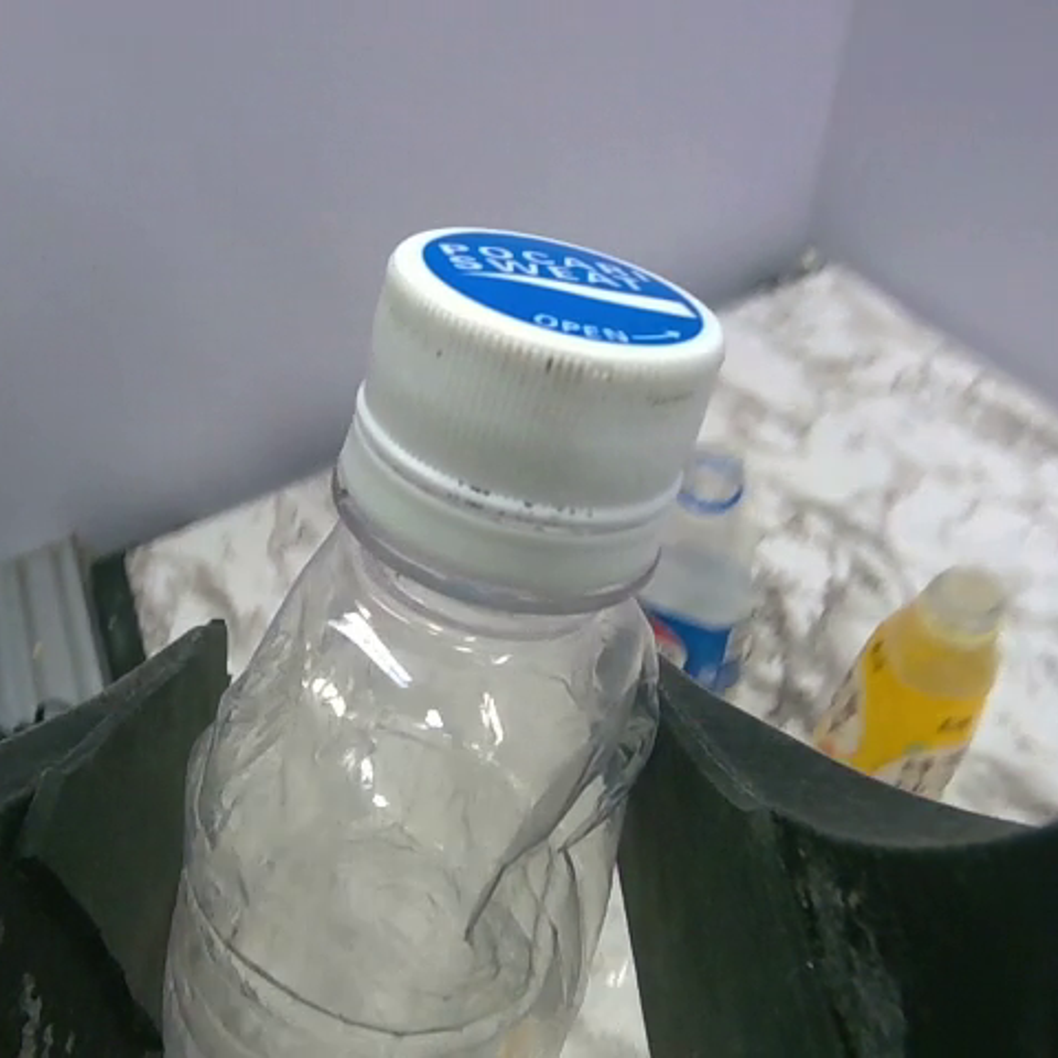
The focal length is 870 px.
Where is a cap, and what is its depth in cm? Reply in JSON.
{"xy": [543, 373], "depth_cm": 8.6}
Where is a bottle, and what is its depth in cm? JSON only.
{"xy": [900, 717], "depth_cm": 38.1}
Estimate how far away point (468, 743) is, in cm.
10.4
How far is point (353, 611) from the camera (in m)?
0.11
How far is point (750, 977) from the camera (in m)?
0.07
